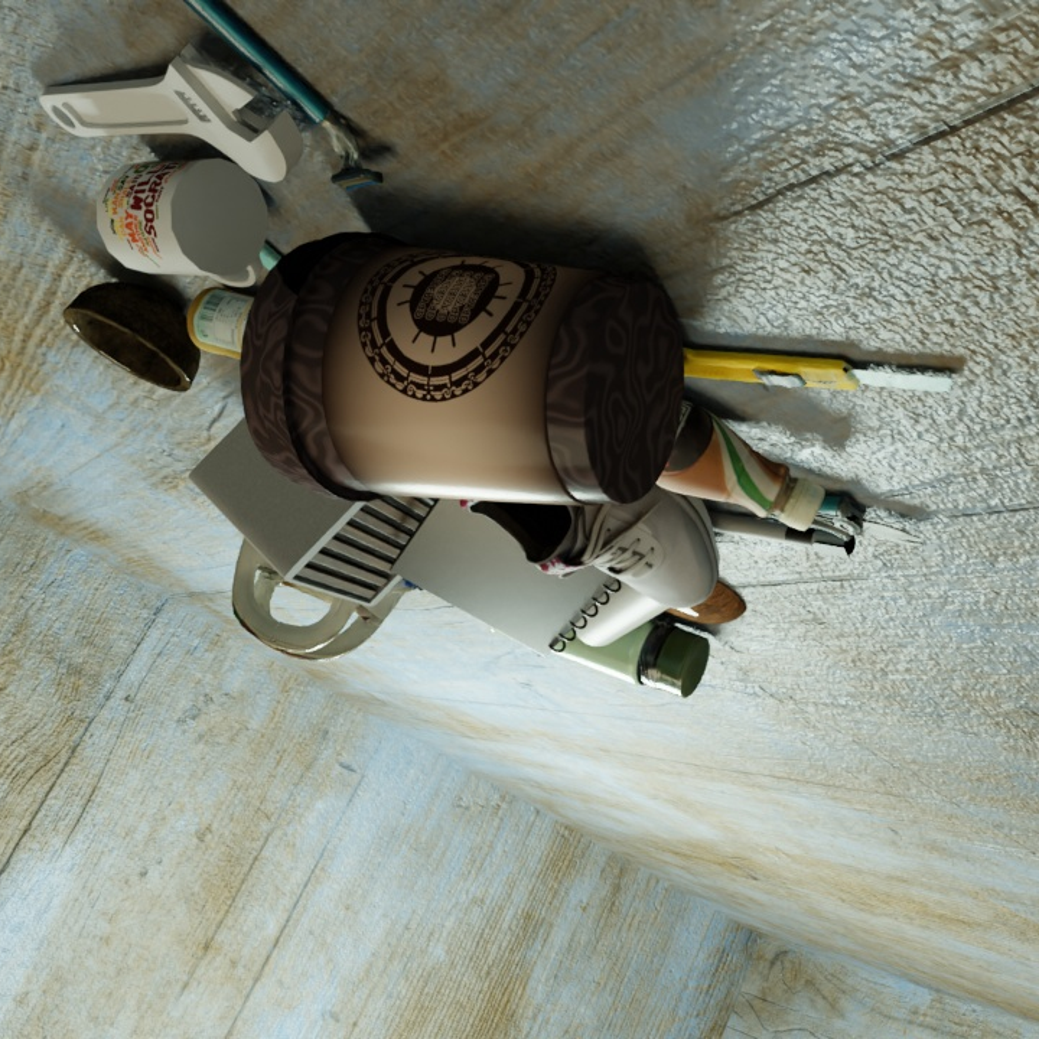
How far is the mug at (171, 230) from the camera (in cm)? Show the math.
Edge pixels: (96, 219), (268, 219)
Actual span parallel to the image plane ≈ 11.7 cm
Span in pixels = 268 − 96 = 172 px
Focal length ≈ 1320 px
Distance from the camera = focal length × actual span ÷ span in pixels = 1320 × 11.7 ÷ 172 = 89.8 cm
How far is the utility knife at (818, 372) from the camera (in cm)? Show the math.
Edge pixels: (685, 361), (953, 382)
Actual span parallel to the image plane ≈ 15.7 cm
Span in pixels = √((953 − 685)² + (382 − 361)²) = 269 px
Distance from the camera = focal length × actual span ÷ span in pixels = 1320 × 15.7 ÷ 269 = 77.0 cm
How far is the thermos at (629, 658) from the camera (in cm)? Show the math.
Edge pixels: (552, 638), (698, 687)
Actual span parallel to the image plane ≈ 15.8 cm
Span in pixels = √((698 − 552)² + (687 − 638)²) = 154 px
Distance from the camera = focal length × actual span ÷ span in pixels = 1320 × 15.8 ÷ 154 = 135.4 cm
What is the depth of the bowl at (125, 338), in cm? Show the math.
Edge pixels: (77, 295), (197, 371)
Actual span parallel to the image plane ≈ 12.5 cm
Span in pixels = √((197 − 77)² + (371 − 295)²) = 142 px
Distance from the camera = focal length × actual span ÷ span in pixels = 1320 × 12.5 ÷ 142 = 116.2 cm
